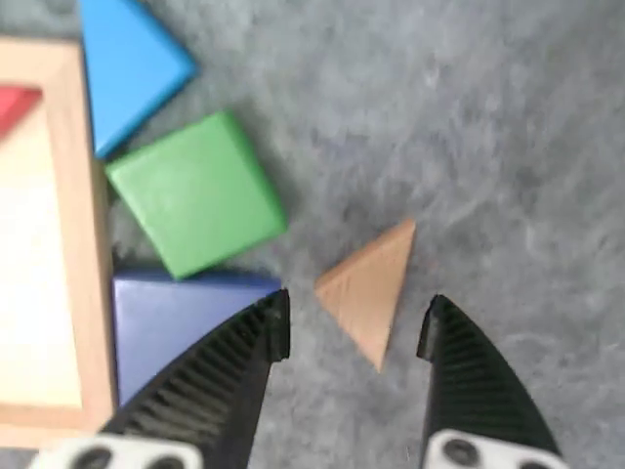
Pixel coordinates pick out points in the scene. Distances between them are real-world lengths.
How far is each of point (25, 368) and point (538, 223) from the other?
16.2 cm

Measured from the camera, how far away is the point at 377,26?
0.11 meters

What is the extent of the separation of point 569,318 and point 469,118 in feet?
0.24

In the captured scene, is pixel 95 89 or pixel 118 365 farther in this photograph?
pixel 118 365

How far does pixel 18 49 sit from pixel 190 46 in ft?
0.13

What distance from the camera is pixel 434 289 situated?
0.14 m

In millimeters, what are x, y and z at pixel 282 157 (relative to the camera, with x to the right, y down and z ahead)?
(-7, -20, 123)

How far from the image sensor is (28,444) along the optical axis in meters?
0.14

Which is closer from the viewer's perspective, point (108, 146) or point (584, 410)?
point (108, 146)

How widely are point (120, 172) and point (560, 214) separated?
12.3 centimetres

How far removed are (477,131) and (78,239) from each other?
112 millimetres

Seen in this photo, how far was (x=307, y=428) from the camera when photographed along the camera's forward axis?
0.15 metres

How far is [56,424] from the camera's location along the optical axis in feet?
0.46

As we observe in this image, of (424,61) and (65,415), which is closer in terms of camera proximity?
(424,61)

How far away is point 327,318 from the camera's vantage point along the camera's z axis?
14.0cm

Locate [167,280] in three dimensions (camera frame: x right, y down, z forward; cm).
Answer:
(-4.1, 1.5, 13.0)

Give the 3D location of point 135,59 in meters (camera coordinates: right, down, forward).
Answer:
(-0.042, -0.041, 0.108)

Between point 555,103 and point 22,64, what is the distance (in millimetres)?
135

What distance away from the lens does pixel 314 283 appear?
0.14 meters

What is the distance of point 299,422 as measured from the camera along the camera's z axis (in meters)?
0.15

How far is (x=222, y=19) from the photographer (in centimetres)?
11.1
